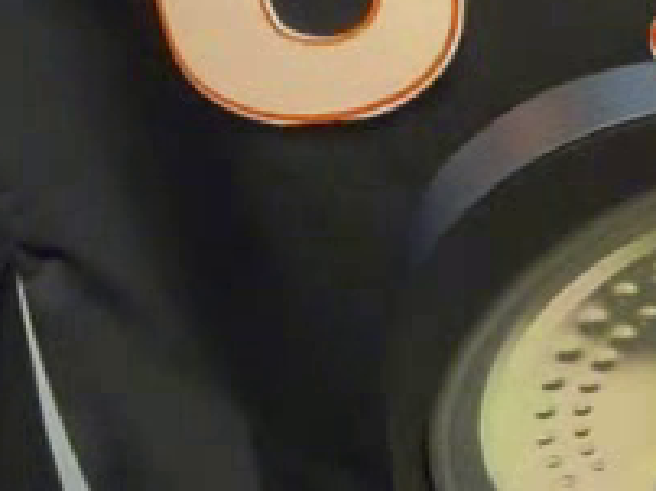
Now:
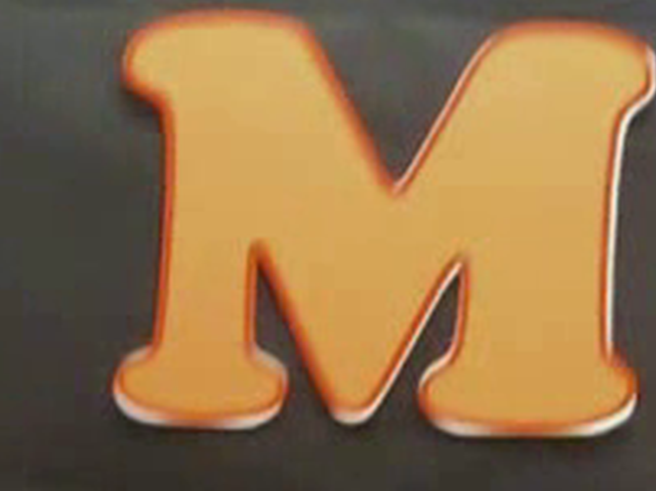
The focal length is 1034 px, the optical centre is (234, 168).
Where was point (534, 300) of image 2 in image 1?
out of view
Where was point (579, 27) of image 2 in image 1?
out of view
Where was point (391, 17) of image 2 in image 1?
out of view
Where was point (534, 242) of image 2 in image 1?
out of view
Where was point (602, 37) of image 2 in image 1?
out of view
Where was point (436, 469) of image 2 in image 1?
out of view
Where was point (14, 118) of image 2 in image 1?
out of view
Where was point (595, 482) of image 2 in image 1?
out of view
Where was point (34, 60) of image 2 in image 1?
out of view
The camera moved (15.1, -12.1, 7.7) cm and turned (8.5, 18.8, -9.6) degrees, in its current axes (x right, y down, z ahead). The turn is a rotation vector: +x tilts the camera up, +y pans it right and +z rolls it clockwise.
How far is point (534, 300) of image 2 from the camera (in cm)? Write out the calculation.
In image 1: out of view, so can't triangulate
Depth ≈ 64.3 cm
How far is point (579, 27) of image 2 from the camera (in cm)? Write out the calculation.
In image 1: out of view, so can't triangulate
Depth ≈ 64.7 cm
